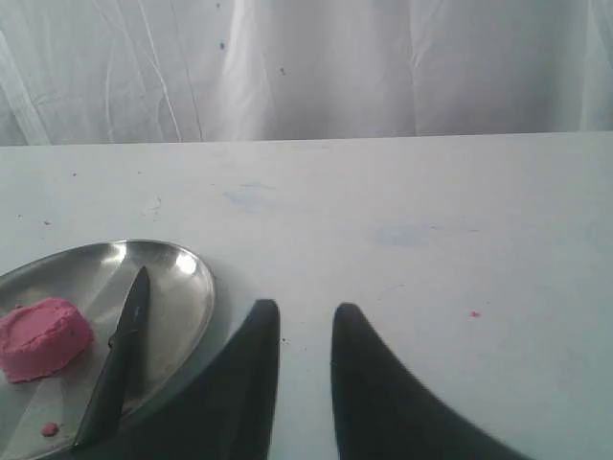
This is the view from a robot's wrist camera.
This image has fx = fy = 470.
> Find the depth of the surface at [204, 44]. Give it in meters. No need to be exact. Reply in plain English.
Seen from the camera, the surface at [204, 44] lies at a depth of 0.78 m.
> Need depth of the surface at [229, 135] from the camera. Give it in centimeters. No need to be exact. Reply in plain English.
Along the camera's viewing axis, the surface at [229, 135] is 85 cm out.
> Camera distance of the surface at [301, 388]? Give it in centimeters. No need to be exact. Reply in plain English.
Looking through the camera, the surface at [301, 388] is about 34 cm away.
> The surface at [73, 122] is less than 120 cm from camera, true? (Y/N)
Y
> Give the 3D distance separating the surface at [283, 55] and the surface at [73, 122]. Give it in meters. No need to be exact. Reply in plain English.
The surface at [283, 55] and the surface at [73, 122] sit about 0.47 m from each other.
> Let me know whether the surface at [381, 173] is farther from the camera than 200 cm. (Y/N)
N
